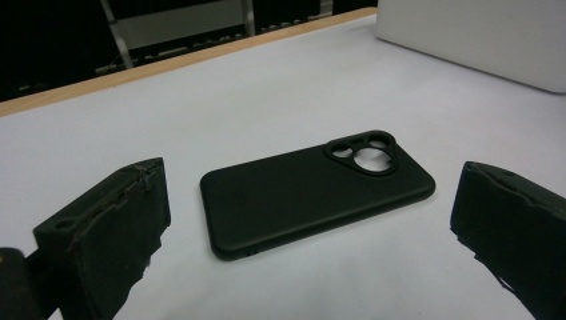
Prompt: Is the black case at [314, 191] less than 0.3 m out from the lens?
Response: Yep.

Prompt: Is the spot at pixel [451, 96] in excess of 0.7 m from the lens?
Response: Nope.

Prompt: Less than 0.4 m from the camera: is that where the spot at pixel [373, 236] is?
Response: Yep.

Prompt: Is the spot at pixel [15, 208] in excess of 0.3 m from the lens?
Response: Nope.

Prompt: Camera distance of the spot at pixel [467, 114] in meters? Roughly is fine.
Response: The spot at pixel [467, 114] has a depth from the camera of 0.29 m.

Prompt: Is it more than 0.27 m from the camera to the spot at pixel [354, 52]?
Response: Yep.

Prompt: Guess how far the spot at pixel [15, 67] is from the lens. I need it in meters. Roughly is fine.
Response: The spot at pixel [15, 67] is at a depth of 1.53 m.

